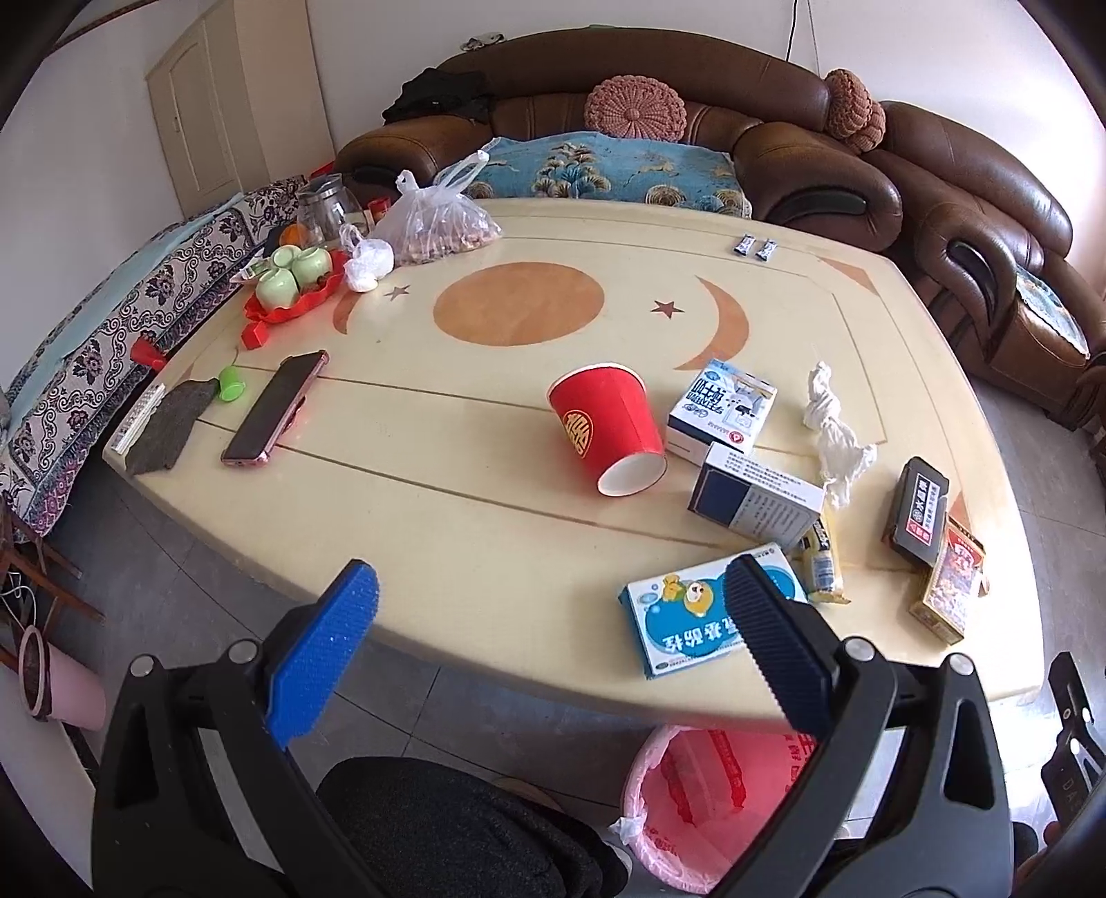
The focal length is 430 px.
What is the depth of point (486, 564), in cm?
28.7
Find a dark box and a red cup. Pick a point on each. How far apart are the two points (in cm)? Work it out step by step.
Dark box: pixel (912, 516), depth ≈ 24.5 cm
Red cup: pixel (601, 403), depth ≈ 29.8 cm
Offset in the image plane ≈ 26.5 cm
Depth offset = 29.8 - 24.5 = 5.3 cm
Straight-line distance = sqrt(offset in the image plane^2 + depth offset^2) = sqrt(26.5^2 + 5.3^2) = 27.0 cm
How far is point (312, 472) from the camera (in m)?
0.349
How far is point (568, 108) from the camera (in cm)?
126.5
